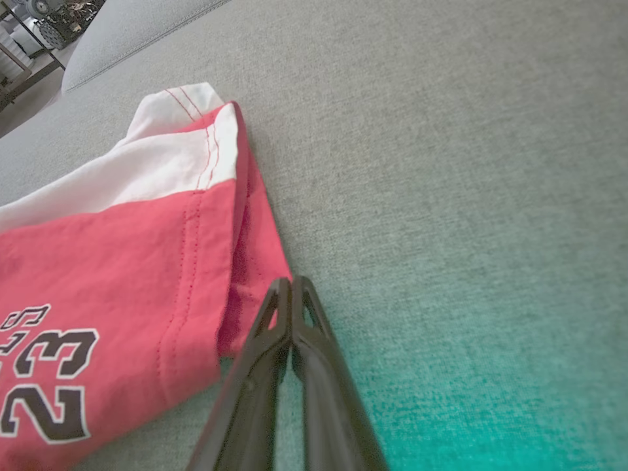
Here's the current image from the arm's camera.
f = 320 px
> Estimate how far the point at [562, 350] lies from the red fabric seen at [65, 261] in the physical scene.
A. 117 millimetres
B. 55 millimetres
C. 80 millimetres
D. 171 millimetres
D. 171 millimetres
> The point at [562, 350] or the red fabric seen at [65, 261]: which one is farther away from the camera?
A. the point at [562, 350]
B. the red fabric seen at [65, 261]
B. the red fabric seen at [65, 261]
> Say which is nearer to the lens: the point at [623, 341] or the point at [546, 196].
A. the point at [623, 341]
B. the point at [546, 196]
A. the point at [623, 341]
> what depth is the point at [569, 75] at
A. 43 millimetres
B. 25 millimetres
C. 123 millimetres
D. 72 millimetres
C. 123 millimetres
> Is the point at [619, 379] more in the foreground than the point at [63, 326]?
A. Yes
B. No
A. Yes
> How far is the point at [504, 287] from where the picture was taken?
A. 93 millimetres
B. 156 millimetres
A. 93 millimetres
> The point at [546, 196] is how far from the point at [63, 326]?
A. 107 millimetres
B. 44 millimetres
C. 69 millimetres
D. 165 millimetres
D. 165 millimetres
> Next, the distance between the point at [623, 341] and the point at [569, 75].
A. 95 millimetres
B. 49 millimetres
A. 95 millimetres
